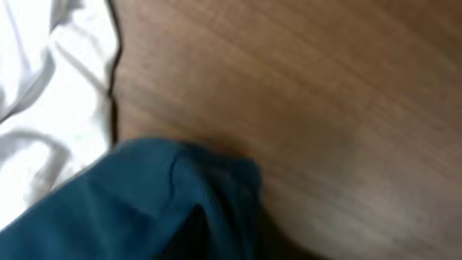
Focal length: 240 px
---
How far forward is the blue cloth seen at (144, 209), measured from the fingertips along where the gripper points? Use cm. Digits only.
3.8
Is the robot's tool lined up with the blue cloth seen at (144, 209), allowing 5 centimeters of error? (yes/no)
No.
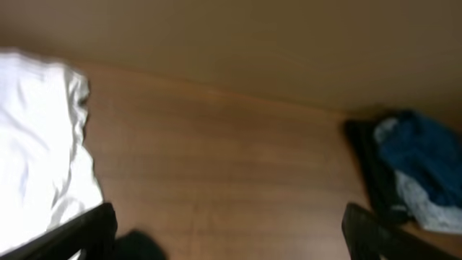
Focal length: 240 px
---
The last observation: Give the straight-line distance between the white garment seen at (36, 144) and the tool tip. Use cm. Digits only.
44.4
